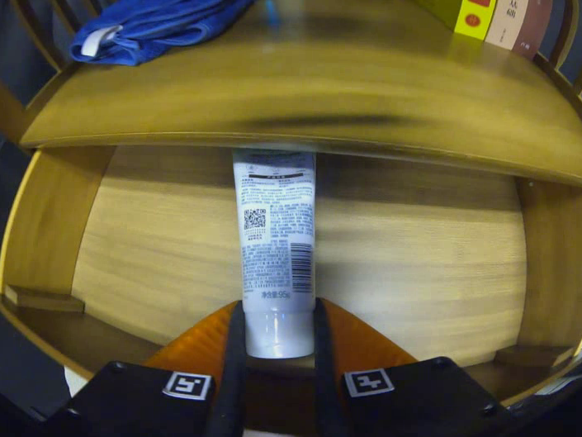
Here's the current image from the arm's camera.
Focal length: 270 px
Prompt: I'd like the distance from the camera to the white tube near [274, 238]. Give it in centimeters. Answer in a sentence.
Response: The distance from the camera to the white tube near [274, 238] is 13.6 centimeters.

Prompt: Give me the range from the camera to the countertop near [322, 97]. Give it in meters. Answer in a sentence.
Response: The countertop near [322, 97] appears at a camera distance of 0.139 meters.

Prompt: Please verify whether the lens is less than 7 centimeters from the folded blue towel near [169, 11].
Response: No.

